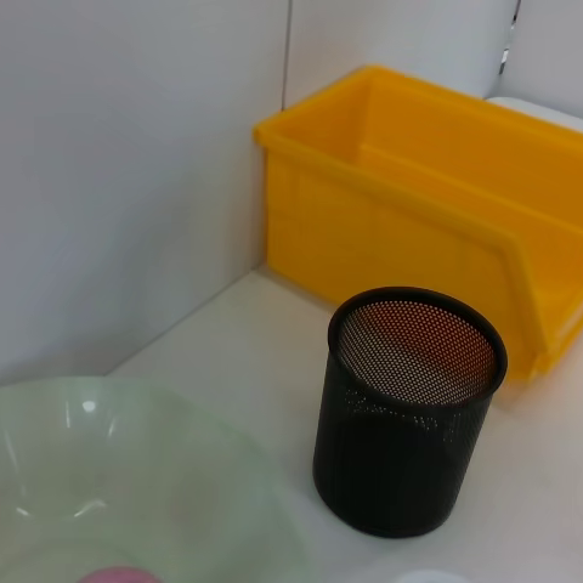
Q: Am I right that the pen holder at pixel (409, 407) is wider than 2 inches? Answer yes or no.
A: Yes
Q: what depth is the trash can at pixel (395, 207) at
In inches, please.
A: Roughly 17.2 inches.
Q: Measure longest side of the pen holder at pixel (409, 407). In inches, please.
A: Estimated 5.0 inches.
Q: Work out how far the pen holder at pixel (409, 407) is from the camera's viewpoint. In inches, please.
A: Approximately 12.6 inches.
